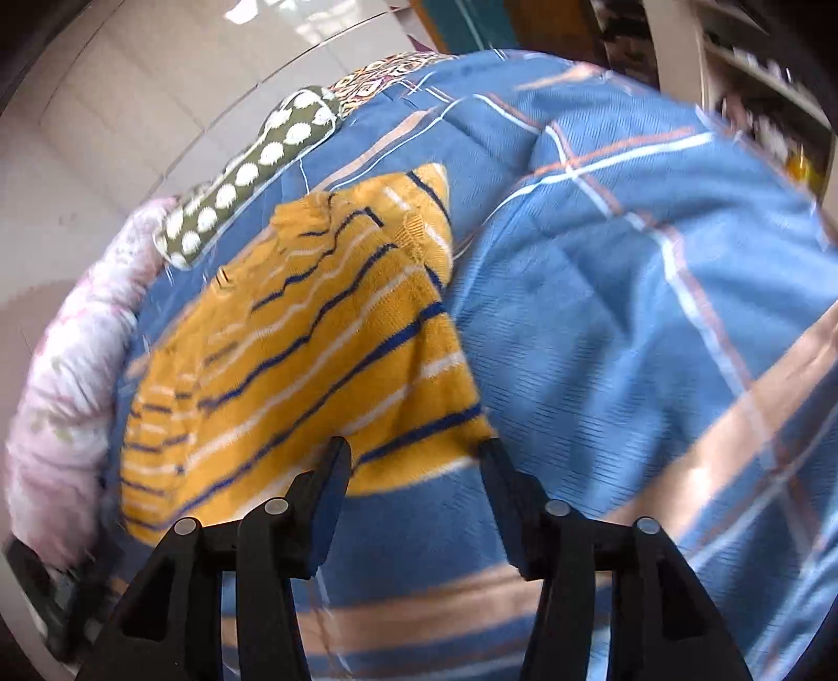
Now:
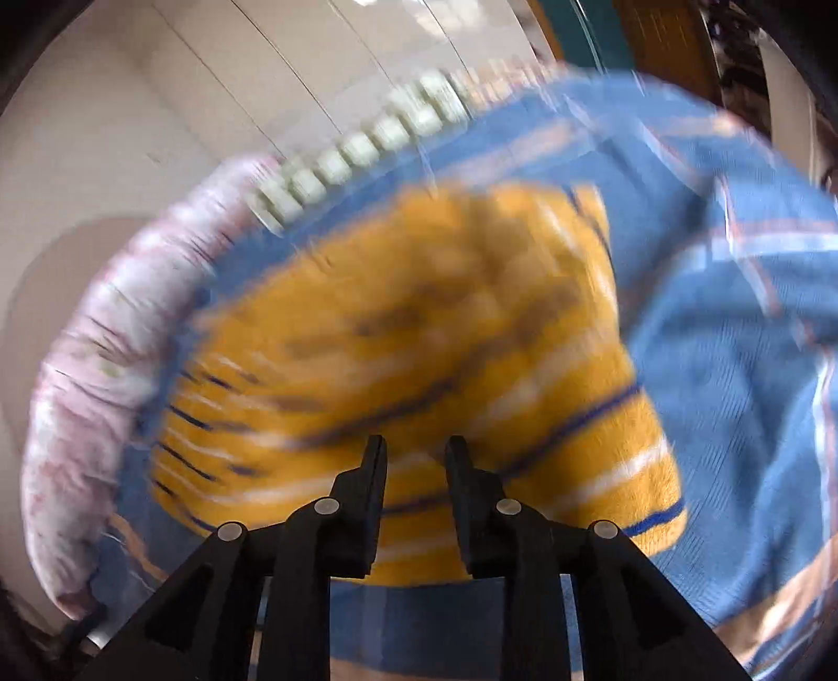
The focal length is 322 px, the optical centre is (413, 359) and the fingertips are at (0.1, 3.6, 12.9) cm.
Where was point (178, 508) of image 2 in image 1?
[149, 533]
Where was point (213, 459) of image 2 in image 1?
[165, 475]
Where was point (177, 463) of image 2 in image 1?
[140, 494]
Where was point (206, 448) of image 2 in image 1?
[158, 468]
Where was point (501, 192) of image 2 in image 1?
[359, 180]
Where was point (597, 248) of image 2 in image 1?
[430, 208]
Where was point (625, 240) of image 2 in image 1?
[465, 194]
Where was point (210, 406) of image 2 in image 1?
[154, 431]
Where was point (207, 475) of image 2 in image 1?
[163, 492]
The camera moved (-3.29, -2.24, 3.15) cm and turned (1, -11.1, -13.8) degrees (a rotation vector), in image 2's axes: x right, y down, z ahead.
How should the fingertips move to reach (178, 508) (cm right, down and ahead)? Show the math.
Same point in image 1: (149, 533)
Lens distortion: too large to triangulate
Depth by eye ~ 21.4 cm
Right of the camera ~ -21.8 cm
Down from the camera ~ 13.8 cm
Offset = (right, down, depth) - fingertips = (-21.8, 13.8, 21.4) - (0.1, 3.6, 12.9) = (-21.9, 10.2, 8.5) cm
Would closing now pinch that exact spot? no
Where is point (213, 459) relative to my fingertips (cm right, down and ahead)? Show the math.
Same point in image 1: (165, 475)
Lens distortion: too large to triangulate
Depth by eye ~ 20.5 cm
Right of the camera ~ -15.5 cm
Down from the camera ~ 7.7 cm
Offset = (right, down, depth) - fingertips = (-15.5, 7.7, 20.5) - (0.1, 3.6, 12.9) = (-15.6, 4.1, 7.6) cm
Would closing now pinch that exact spot? no
